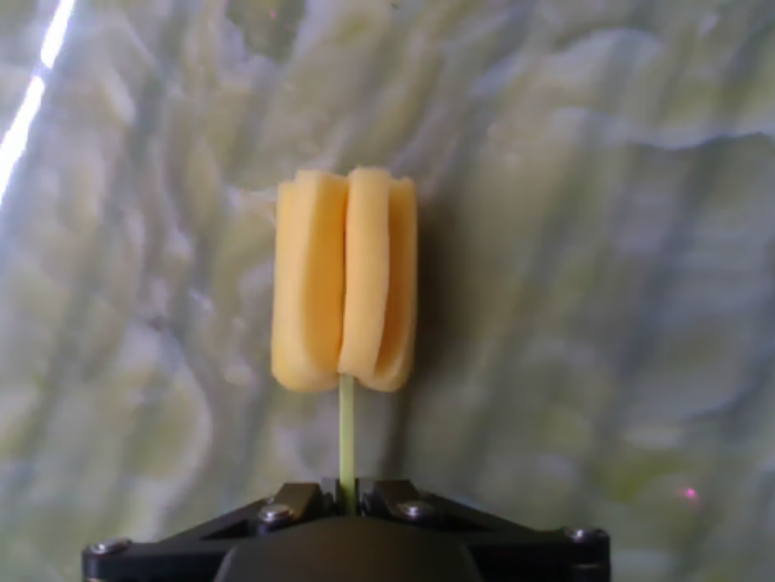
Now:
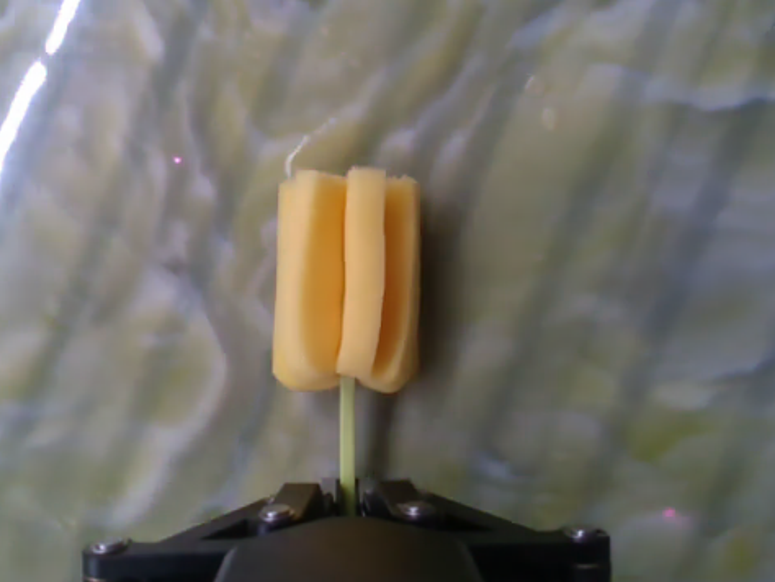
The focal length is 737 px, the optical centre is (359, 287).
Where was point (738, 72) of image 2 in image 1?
[700, 111]
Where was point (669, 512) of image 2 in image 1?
[646, 548]
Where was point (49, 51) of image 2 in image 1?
[26, 117]
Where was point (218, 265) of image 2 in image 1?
[198, 320]
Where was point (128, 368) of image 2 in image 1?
[116, 423]
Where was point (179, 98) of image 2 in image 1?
[152, 159]
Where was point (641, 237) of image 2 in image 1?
[609, 279]
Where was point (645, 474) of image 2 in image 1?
[620, 512]
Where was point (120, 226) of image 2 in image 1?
[102, 286]
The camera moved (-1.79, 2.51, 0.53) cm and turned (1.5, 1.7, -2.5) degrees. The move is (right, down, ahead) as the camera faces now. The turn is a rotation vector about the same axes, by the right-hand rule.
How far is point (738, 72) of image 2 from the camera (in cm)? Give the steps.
Match in image 1: (700, 111)
Lens distortion: small
Without the rotation = (700, 111) rotated by (-1.5, -1.7, 2.5) degrees = (679, 148)
Disparity in y = 148 - 72 = 76 px
Pixels from centre = 148 - 287 = -139 px
Depth = (focal length × move down - pixels from centre × move ahead) / disparity = (737 × 2.51 - (-139) × 0.53) / 76 = (1849.87 - (-73.67)) / 76 = 1923.54 / 76 = 25.3 cm
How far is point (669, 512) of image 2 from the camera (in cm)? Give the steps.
Match in image 1: (646, 548)
Lens distortion: small
Without the rotation = (646, 548) rotated by (-1.5, -1.7, 2.5) degrees = (612, 579)
Disparity in y = 579 - 512 = 67 px
Pixels from centre = 579 - 287 = 292 px
Depth = (focal length × move down - pixels from centre × move ahead) / disparity = (737 × 2.51 - 292 × 0.53) / 67 = (1849.87 - 154.76) / 67 = 1695.11 / 67 = 25.3 cm
